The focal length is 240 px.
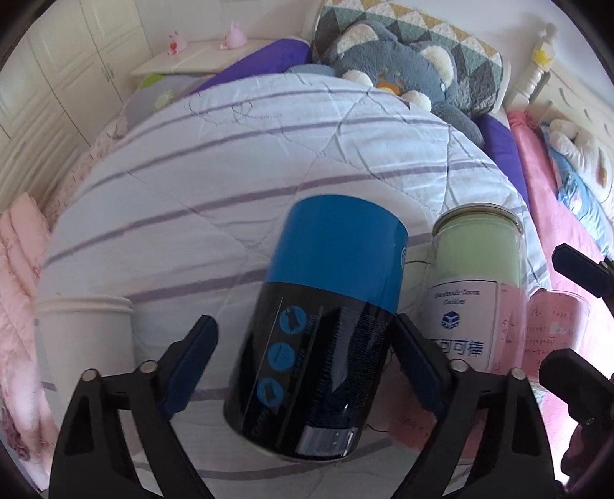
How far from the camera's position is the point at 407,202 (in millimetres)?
168

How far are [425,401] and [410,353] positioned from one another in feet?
0.072

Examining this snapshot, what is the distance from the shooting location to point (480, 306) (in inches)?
3.20

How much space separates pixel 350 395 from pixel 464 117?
733mm

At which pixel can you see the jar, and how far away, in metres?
[476, 291], 0.085 metres

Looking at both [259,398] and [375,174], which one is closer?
[259,398]

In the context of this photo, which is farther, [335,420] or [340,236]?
[340,236]

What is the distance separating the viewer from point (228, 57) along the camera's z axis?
29.58 inches

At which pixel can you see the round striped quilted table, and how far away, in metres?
[230, 161], 0.180 metres

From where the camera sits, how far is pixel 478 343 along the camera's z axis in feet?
0.244

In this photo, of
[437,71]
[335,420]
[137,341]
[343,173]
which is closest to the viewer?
[335,420]

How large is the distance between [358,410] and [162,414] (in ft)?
0.219

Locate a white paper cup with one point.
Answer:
(82,338)

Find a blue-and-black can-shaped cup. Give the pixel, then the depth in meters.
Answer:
(322, 326), 0.078 meters

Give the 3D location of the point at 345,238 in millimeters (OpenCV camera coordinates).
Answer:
(17, -6, 93)

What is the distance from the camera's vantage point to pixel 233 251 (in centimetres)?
15.1

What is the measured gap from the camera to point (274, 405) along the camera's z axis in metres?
0.067

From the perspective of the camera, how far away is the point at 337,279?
0.086 metres

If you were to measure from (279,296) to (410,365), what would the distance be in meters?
0.060

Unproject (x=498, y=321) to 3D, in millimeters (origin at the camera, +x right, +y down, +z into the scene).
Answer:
(87, 30, 74)

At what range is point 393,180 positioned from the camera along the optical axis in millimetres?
175
